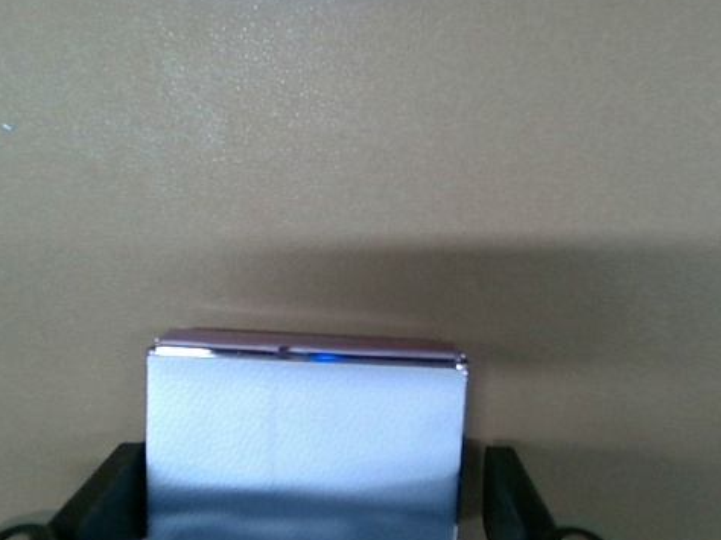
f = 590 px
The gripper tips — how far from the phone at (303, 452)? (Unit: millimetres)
33
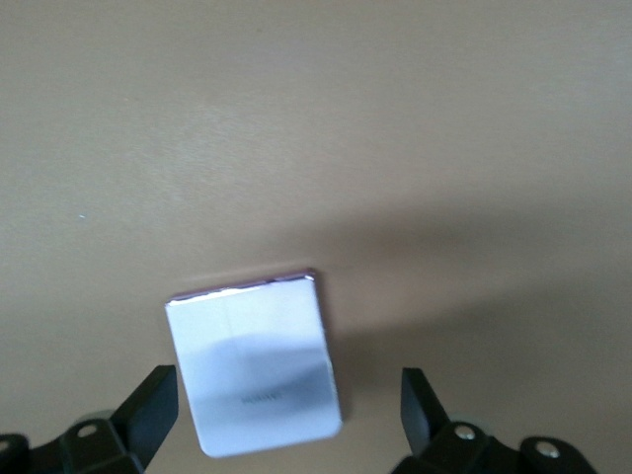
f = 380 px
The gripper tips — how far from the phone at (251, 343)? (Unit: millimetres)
33
